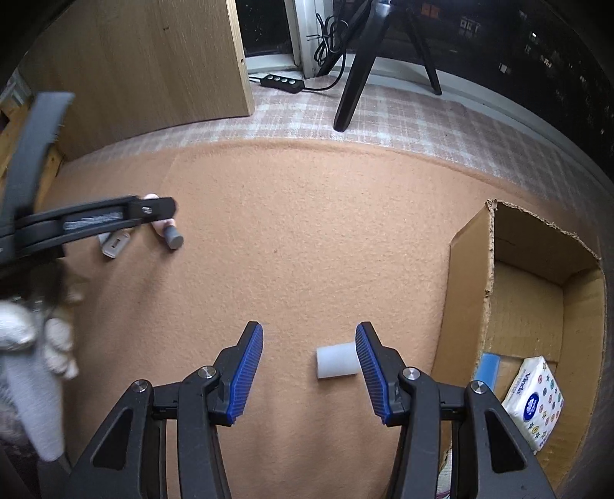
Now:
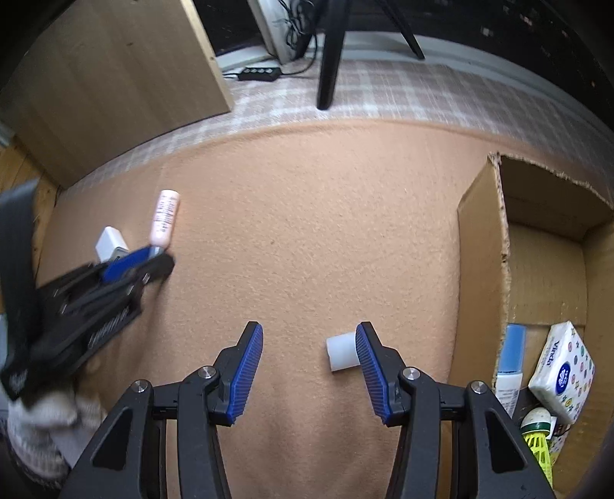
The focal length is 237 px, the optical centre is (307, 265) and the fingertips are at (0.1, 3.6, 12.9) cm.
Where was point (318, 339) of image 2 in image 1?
[307, 348]
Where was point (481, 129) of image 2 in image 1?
[483, 171]
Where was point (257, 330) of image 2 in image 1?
[257, 331]
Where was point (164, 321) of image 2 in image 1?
[157, 311]
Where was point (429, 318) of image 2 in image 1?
[412, 340]
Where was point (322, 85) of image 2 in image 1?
[343, 105]
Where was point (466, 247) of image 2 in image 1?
[453, 280]
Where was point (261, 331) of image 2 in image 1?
[262, 332]
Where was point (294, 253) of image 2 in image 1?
[295, 265]
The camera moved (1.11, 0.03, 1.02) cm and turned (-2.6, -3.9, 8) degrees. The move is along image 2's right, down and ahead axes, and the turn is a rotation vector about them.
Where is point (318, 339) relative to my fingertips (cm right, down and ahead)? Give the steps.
Same point in image 1: (307, 348)
Lens distortion: small
Corrected for the turn = (307, 348) rotated by (2.6, 3.9, -8) degrees = (334, 335)
Disparity in x = 334 - 318 = 16 px
Pixels from centre = 334 - 307 = 27 px
Depth = (focal length * move right - pixels from centre * move ahead) / disparity = (237 * 1.11 - 27 * 1.02) / 16 = (263.07 - 27.54) / 16 = 235.53 / 16 = 14.7 cm
Right of the camera ~ 0.7 cm
Down from the camera ~ 4.8 cm
From the fingertips = (right, down, depth) - fingertips = (0.7, 4.8, 14.7) - (0.1, 3.6, 12.9) = (0.6, 1.2, 1.8) cm
Between the fingers? no
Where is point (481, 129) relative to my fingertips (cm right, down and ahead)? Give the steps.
Same point in image 1: (483, 171)
Lens distortion: too large to triangulate
Depth by eye ~ 16.1 cm
Right of the camera ~ 17.7 cm
Down from the camera ~ -13.9 cm
From the fingertips = (right, down, depth) - fingertips = (17.7, -13.9, 16.1) - (0.1, 3.6, 12.9) = (17.6, -17.5, 3.2) cm
Between the fingers? no
